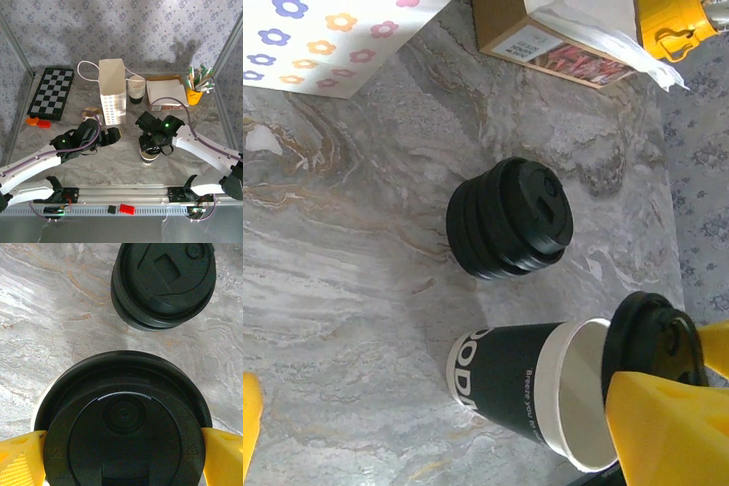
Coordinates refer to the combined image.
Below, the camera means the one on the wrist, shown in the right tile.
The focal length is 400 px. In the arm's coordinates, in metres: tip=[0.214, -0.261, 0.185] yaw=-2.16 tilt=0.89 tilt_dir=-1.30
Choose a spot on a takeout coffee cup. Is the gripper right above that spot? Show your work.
Takeout coffee cup: pixel (504, 378)
Going straight down, the gripper lands at: (244, 352)
Error right in the image ≈ 0.136 m
Error up in the image ≈ -0.017 m
Image right, in the arm's axes = (cos(yaw), sin(yaw)) = (cos(-2.16), sin(-2.16)) = (-0.556, -0.831)
Image up, in the arm's axes = (-sin(yaw), cos(yaw)) = (0.831, -0.556)
Move = error right · image right + error up · image up = 0.136 · (-0.556, -0.831) + (-0.017) · (0.831, -0.556) = (-0.090, -0.104) m
New position = tip + move = (0.214, -0.261) + (-0.090, -0.104) = (0.124, -0.365) m
Length of the move = √((-0.090)² + (-0.104)²) = 0.138 m
Lined up (within 0.02 m)? 0.138 ≥ 0.02, so no
